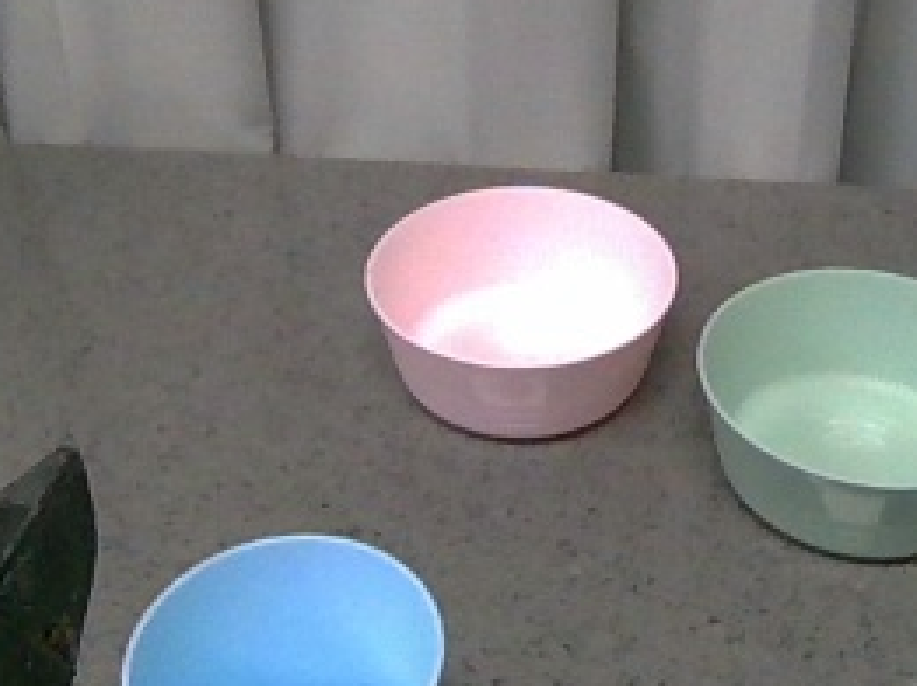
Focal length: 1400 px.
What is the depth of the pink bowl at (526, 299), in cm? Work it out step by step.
True size ~ 11.3 cm
Opposite edges: (376, 311), (666, 311)
Apparent size = 666 - 376 = 290 px
Distance = focal length * true size / apparent size = 1400 * 11.3 / 290 = 54.6 cm
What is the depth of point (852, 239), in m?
0.640
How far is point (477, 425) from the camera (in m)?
0.514
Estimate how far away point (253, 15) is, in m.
0.676
